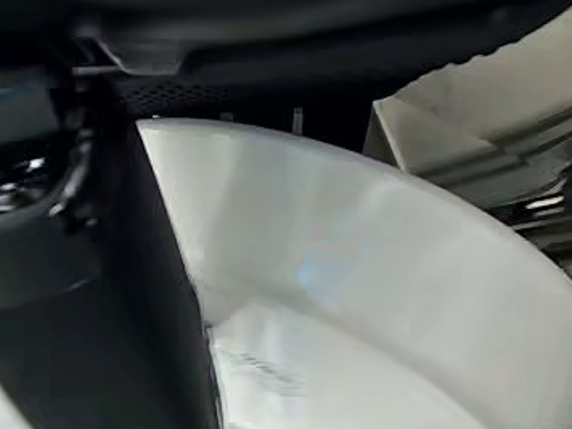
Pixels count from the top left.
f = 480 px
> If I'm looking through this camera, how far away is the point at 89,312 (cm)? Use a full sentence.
The distance from the camera to the point at 89,312 is 5.7 centimetres.
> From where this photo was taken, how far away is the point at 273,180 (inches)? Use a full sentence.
The depth of the point at 273,180 is 4.2 inches.
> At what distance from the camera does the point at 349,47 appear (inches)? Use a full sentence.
In camera coordinates, the point at 349,47 has a depth of 2.4 inches.
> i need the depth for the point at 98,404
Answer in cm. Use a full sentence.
From where the picture was taken, the point at 98,404 is about 6.4 centimetres away.
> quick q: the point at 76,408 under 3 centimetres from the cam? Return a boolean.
false
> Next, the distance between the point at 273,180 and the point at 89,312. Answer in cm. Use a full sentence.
The point at 89,312 lies at a distance from the point at 273,180 of about 5.7 centimetres.
